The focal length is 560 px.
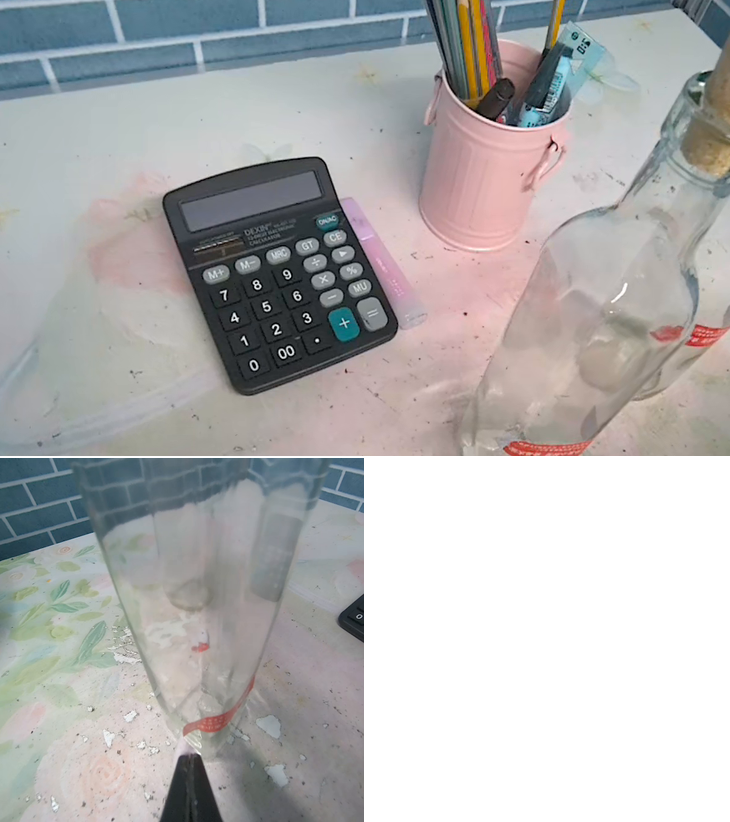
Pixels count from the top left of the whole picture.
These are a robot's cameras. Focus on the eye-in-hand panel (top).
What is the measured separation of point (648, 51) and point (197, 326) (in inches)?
23.17

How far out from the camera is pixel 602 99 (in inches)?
23.81

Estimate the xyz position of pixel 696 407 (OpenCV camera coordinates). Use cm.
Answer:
(24.9, 12.5, 37.5)

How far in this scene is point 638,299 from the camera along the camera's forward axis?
18.6 cm

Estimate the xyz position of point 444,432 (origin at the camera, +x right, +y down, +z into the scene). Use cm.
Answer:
(5.3, 12.8, 35.4)

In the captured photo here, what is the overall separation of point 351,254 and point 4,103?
0.31m

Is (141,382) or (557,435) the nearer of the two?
(557,435)

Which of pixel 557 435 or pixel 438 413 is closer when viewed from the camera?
pixel 557 435

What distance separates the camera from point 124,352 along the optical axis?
0.38 meters

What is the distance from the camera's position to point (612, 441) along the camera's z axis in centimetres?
35.5

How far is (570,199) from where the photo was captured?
19.89 inches

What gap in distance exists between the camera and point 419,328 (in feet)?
1.33

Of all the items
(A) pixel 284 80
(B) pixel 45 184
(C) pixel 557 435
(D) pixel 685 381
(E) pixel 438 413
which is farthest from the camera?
(A) pixel 284 80

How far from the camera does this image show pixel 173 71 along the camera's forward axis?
58.1 centimetres

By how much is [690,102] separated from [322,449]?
0.911 ft

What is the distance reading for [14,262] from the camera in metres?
0.42

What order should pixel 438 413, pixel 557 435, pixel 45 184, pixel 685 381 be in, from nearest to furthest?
1. pixel 557 435
2. pixel 438 413
3. pixel 685 381
4. pixel 45 184

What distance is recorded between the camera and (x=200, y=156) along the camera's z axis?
49.8 cm

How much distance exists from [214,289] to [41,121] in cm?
22.4

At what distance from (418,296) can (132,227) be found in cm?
21.4

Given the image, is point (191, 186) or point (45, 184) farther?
point (45, 184)

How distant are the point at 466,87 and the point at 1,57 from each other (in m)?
0.39

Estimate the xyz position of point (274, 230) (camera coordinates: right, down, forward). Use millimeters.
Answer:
(-61, 7, 419)
